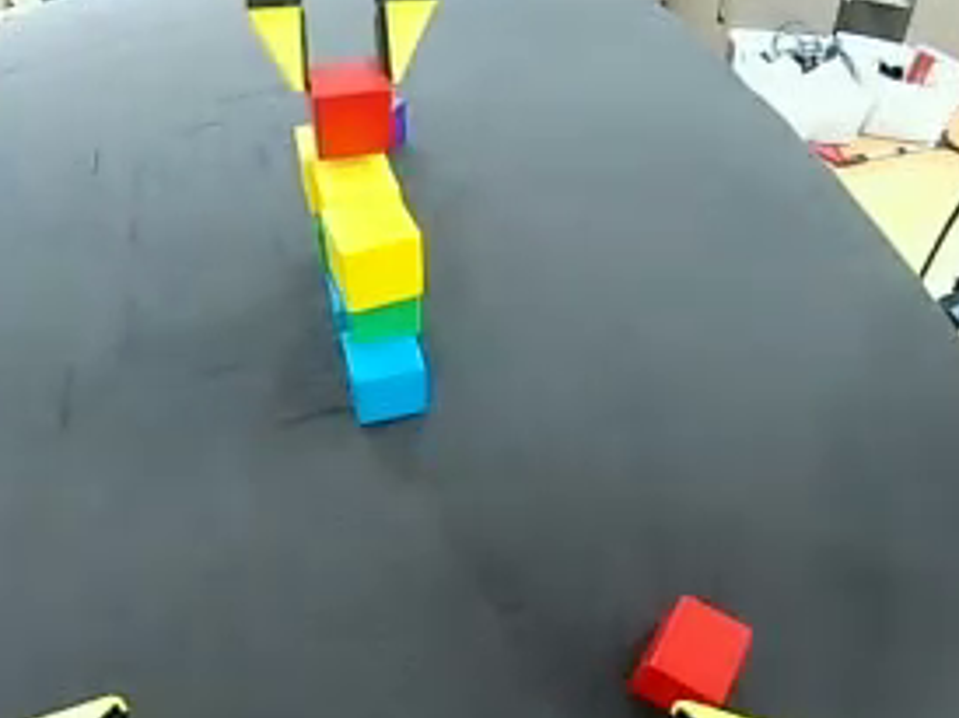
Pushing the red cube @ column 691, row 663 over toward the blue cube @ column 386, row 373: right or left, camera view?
Left
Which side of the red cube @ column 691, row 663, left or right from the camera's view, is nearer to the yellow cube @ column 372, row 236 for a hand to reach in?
Left
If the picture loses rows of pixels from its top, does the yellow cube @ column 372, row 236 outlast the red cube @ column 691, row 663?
No
